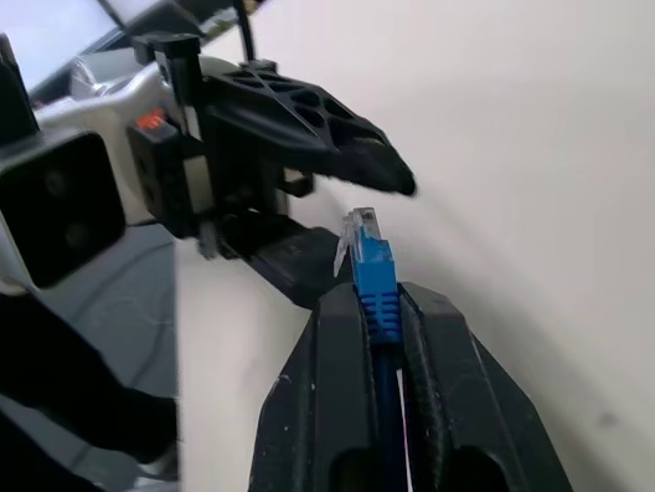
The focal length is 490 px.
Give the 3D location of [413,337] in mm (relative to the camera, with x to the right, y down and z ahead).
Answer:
(13, 14, 76)

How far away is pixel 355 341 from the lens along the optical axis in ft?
0.23

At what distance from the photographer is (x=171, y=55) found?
5.98 inches

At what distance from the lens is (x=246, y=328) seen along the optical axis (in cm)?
26.0

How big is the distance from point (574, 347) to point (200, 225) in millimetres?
142

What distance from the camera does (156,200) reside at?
171 millimetres

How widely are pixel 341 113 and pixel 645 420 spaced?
0.425 ft

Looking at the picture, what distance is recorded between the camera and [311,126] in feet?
0.43

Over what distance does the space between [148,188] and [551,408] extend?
15.9 cm

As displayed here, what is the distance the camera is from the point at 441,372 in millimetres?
67

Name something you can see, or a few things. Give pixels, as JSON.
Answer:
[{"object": "blue ethernet cable", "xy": [374, 282]}]

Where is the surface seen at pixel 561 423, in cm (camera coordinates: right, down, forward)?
(7.6, 5.8, 15.8)

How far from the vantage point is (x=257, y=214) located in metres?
0.19

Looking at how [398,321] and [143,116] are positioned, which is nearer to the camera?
[398,321]

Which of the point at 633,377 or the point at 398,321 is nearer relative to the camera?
the point at 398,321

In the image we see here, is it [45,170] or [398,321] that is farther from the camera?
[45,170]

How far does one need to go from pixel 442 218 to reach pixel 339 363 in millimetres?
185

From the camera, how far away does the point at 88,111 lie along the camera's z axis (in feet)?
0.54
